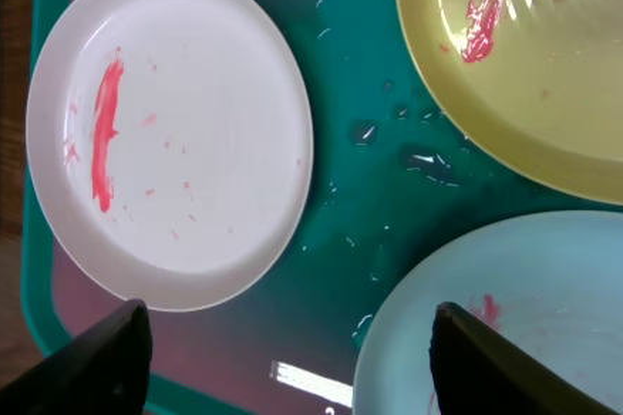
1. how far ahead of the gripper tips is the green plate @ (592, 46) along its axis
Around 11.2 centimetres
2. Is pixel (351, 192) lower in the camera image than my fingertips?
No
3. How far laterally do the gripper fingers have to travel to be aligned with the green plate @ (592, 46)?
12.0 centimetres to the right
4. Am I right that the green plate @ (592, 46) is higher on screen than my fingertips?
Yes
